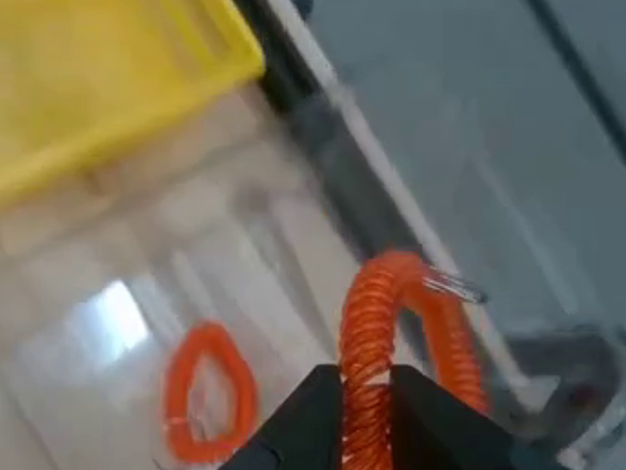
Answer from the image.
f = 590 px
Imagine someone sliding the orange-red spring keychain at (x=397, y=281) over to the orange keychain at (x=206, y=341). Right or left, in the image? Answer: left
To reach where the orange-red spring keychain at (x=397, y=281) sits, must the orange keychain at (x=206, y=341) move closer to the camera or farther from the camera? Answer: closer
